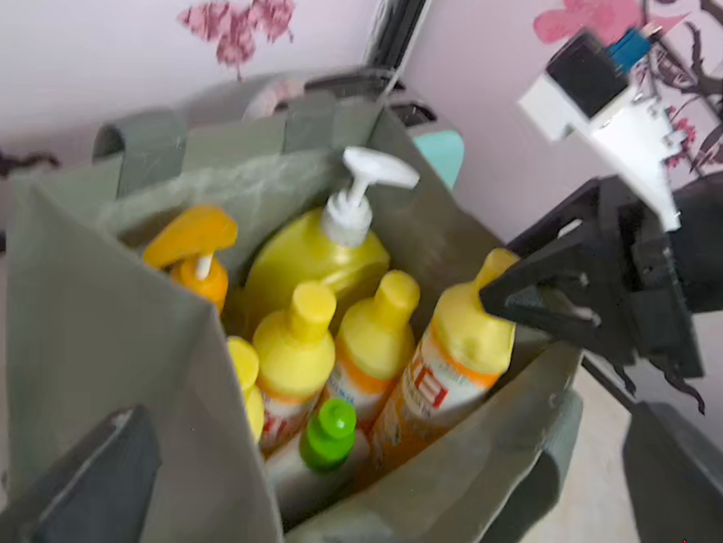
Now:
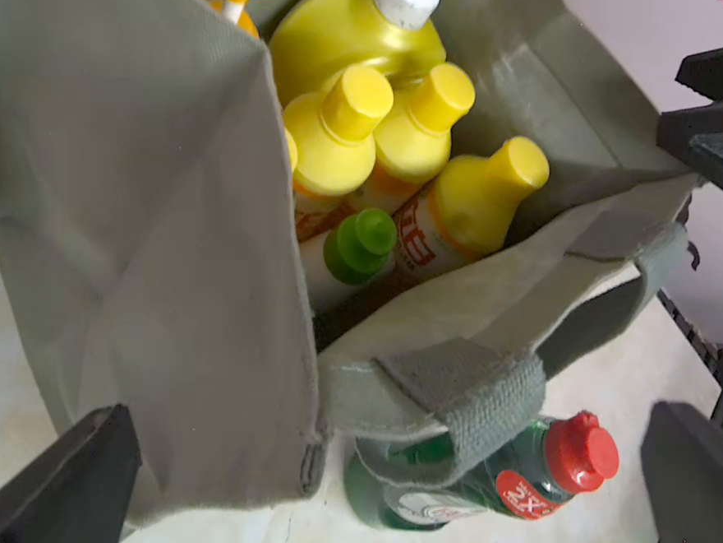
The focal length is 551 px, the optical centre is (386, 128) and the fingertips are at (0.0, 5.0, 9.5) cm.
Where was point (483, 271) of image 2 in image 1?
[434, 463]
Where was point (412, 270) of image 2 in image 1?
[383, 453]
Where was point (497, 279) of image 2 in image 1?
[443, 474]
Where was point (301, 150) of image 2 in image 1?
[267, 362]
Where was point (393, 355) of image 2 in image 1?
[351, 541]
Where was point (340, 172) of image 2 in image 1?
[306, 372]
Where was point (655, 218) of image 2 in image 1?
[552, 402]
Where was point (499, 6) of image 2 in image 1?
[419, 213]
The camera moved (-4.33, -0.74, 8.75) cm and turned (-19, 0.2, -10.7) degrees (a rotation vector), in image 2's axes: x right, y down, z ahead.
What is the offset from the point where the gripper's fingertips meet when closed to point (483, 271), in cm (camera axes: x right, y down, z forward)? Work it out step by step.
Match in image 1: (434, 463)
Lens distortion: small
Without the rotation = (434, 463) rotated by (19, -0.2, 10.7) degrees = (387, 251)
Parallax in x = 387 - 483 = -96 px
Pixels from centre = 387 - 386 = 1 px
Depth = (focal length × move right - pixels from centre × move ahead) / parallax = (551 × (-4.33) - 1 × 8.75) / (-96) = (-2385.83 - 8.75) / (-96) = -2394.58 / (-96) = 24.9 cm
Right of the camera ≈ 4.4 cm
Down from the camera ≈ 6.1 cm
Offset = (right, down, depth) - fingertips = (4.4, 6.1, 24.9) - (0.0, 5.0, 9.5) = (4.4, 1.1, 15.4) cm
Between the fingers? no
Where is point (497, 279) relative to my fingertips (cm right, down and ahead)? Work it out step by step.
Match in image 1: (443, 474)
Lens distortion: small
Without the rotation = (443, 474) rotated by (19, -0.2, 10.7) degrees = (393, 261)
Parallax in x = 393 - 497 = -104 px
Pixels from centre = 393 - 386 = 7 px
Depth = (focal length × move right - pixels from centre × move ahead) / parallax = (551 × (-4.33) - 7 × 8.75) / (-104) = (-2385.83 - 61.25) / (-104) = -2447.08 / (-104) = 23.5 cm
Right of the camera ≈ 4.8 cm
Down from the camera ≈ 6.0 cm
Offset = (right, down, depth) - fingertips = (4.8, 6.0, 23.5) - (0.0, 5.0, 9.5) = (4.8, 1.0, 14.0) cm
Between the fingers? no
